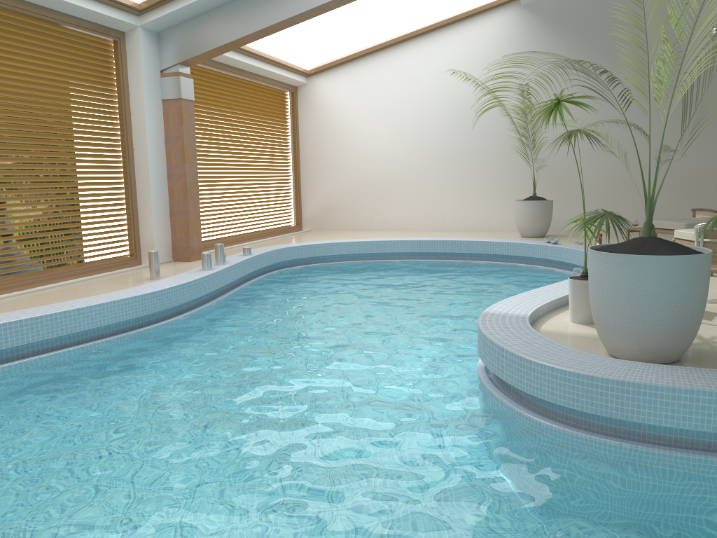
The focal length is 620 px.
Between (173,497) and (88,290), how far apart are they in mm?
4352

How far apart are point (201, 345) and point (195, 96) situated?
5.90 metres

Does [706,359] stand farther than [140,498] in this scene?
Yes

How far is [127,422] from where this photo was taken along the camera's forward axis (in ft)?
11.6

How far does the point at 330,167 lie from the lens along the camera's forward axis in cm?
1298

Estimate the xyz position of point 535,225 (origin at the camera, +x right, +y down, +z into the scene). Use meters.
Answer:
(3.05, -0.74, 10.67)

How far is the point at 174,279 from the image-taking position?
6569 millimetres

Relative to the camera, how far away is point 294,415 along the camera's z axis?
3.60m

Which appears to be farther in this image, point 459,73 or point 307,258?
point 459,73

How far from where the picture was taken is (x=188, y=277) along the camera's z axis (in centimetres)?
664

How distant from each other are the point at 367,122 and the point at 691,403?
10.4 metres

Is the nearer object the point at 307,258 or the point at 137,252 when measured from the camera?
the point at 137,252

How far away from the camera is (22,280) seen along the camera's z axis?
656 centimetres

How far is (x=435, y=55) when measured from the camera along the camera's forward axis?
1196 centimetres

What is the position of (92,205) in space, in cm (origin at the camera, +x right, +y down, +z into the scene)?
(-334, -80, 780)

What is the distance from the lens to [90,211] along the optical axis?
7792 mm

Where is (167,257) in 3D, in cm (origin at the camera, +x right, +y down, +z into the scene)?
(-263, -16, 855)

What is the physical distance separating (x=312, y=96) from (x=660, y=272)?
1051cm

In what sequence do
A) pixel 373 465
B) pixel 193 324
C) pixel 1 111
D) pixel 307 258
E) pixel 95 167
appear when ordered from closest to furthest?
pixel 373 465 → pixel 193 324 → pixel 1 111 → pixel 95 167 → pixel 307 258

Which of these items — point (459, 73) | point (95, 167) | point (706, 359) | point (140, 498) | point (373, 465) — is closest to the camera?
point (140, 498)

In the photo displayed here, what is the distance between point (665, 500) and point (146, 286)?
16.2ft

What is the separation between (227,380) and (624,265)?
2.63 meters

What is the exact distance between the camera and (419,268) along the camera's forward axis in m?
9.24
